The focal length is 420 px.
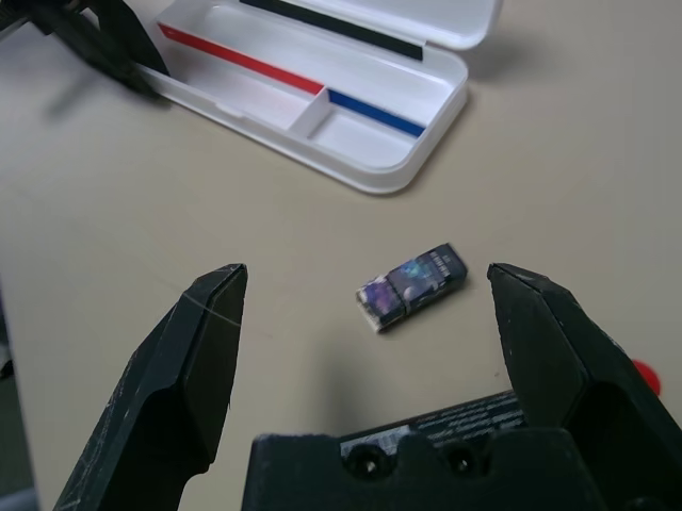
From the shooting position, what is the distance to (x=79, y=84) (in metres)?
0.27

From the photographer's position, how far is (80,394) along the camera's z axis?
6.85 inches

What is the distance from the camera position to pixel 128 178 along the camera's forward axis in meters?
0.23

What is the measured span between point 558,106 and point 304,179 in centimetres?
13.2

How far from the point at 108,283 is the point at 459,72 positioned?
205 millimetres

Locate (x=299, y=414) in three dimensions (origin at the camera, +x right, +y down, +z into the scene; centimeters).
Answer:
(-1.3, 6.1, 15.9)

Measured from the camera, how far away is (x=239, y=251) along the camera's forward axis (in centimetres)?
19.6

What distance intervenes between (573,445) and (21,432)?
8.01 inches

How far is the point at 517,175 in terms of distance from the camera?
19.3cm

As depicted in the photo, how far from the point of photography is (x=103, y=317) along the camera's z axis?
19.0cm

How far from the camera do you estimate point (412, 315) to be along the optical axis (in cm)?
17.2

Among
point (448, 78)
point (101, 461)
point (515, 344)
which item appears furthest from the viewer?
point (448, 78)

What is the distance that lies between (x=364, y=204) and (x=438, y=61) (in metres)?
0.09

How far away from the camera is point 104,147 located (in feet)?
0.79

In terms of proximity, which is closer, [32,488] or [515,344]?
[515,344]

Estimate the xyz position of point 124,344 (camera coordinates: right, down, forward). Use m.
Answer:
(-0.092, 0.040, 0.182)

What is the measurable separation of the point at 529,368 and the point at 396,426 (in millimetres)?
71

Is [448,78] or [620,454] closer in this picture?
[620,454]

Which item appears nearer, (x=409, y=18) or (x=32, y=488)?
(x=32, y=488)

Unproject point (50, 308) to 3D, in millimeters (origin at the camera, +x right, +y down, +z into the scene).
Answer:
(-134, 26, 196)

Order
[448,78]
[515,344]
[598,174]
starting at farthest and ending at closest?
[448,78] > [598,174] > [515,344]

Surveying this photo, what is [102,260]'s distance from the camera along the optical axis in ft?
0.67

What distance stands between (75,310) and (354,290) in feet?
0.43
